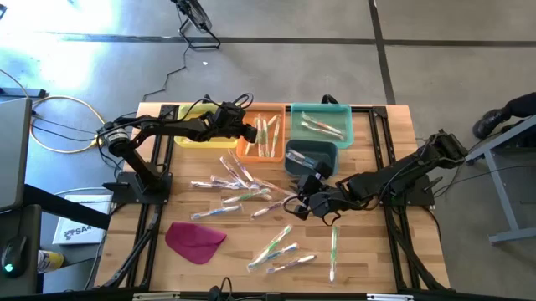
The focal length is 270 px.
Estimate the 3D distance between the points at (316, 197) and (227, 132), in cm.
41.3
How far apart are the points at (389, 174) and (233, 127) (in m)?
0.53
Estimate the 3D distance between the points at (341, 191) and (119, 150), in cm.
58.6
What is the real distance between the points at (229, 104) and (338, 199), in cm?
46.7
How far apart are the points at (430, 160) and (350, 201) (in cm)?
21.6
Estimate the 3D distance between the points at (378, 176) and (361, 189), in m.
0.06
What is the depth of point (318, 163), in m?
0.81
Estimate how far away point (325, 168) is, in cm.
82.4
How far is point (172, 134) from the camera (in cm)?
79.1
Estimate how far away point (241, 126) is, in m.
0.98
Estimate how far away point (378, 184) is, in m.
0.68
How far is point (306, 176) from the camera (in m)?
0.76
